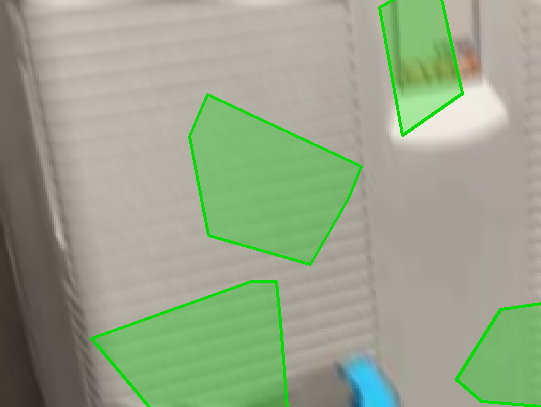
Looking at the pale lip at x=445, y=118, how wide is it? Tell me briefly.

Roughly 2.1 cm.

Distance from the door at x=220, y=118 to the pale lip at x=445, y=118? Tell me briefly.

The distance is about 9.3 cm.

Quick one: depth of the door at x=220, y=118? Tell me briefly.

About 30.5 cm from the camera.

